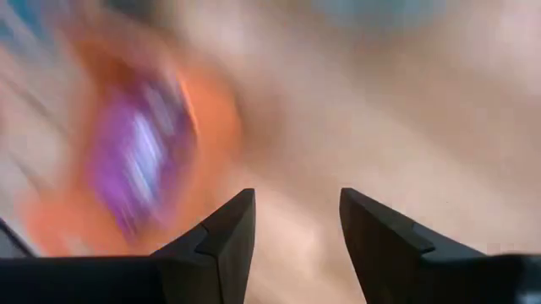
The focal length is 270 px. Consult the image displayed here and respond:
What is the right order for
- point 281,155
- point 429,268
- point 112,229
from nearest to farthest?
1. point 429,268
2. point 281,155
3. point 112,229

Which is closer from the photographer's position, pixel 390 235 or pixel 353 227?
pixel 390 235

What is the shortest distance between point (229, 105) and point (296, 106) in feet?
0.20

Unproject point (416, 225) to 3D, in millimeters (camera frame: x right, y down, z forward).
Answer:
(37, 20, 73)

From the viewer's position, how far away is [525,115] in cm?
16.4

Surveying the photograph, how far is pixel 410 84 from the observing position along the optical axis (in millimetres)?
185

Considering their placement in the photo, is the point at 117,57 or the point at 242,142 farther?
the point at 117,57

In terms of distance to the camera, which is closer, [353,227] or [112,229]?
[353,227]

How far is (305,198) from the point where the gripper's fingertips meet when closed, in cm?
12.1

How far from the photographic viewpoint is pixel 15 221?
0.43 metres

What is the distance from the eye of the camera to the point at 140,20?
26.7cm

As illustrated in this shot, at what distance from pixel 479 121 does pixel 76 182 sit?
42.6 cm

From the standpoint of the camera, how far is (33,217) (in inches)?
15.79

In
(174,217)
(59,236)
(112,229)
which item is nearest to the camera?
(174,217)

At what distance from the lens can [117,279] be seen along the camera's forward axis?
1.31 inches

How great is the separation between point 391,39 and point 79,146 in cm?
35.9

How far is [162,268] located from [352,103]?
0.615 ft

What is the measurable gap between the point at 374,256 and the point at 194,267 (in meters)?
0.05

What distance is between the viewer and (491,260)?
0.135 ft

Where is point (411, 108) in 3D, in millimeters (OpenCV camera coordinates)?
(93, -30, 187)

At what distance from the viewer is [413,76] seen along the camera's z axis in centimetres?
18.3

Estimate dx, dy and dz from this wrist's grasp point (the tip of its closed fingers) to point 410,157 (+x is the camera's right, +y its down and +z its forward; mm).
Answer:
(84, -15, 83)

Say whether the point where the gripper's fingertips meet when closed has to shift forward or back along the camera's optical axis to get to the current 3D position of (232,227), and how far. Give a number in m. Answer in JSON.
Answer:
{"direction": "back", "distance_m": 0.038}

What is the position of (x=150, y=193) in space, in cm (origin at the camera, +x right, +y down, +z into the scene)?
(-13.4, 4.5, 29.2)

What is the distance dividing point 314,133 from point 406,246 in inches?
6.22

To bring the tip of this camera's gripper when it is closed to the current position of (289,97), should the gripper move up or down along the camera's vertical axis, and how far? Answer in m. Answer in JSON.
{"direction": "up", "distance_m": 0.062}

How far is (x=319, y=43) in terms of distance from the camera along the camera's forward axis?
0.668 ft
